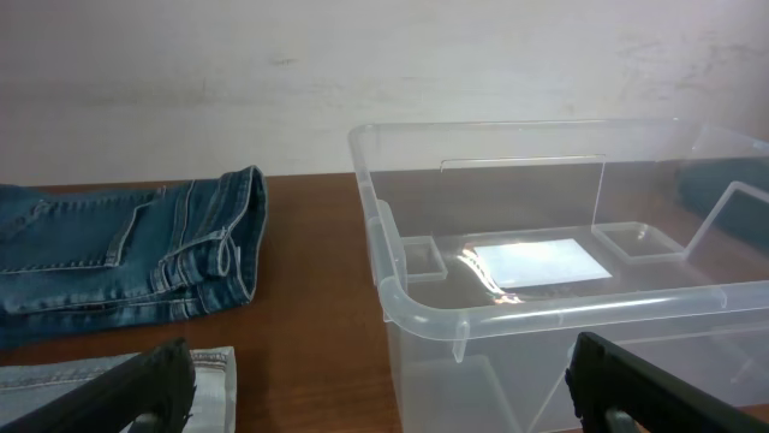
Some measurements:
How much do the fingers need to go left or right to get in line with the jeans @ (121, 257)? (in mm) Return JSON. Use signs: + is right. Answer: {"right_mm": -235}
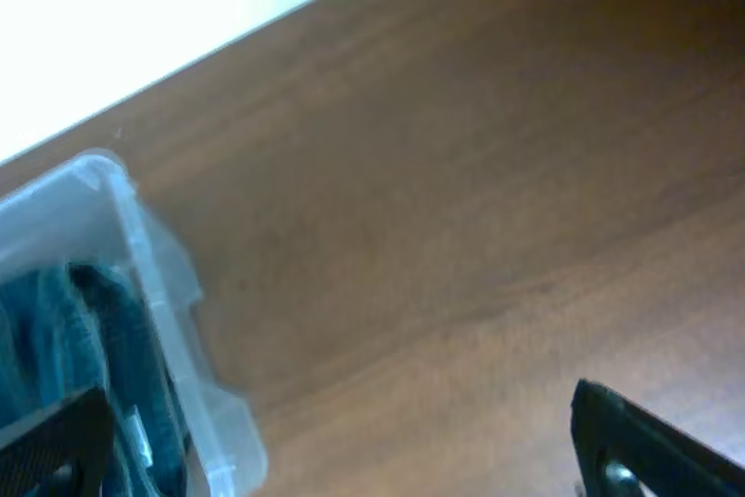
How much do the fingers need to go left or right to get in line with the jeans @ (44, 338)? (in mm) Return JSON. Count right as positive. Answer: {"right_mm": -190}
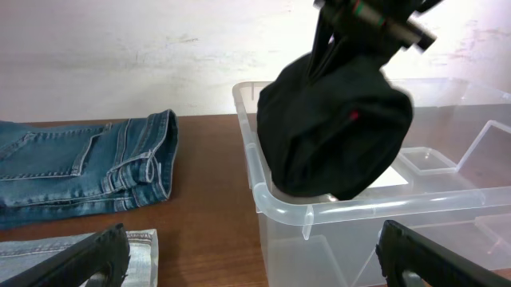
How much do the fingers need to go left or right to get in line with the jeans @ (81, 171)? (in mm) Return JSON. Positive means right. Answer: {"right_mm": -235}
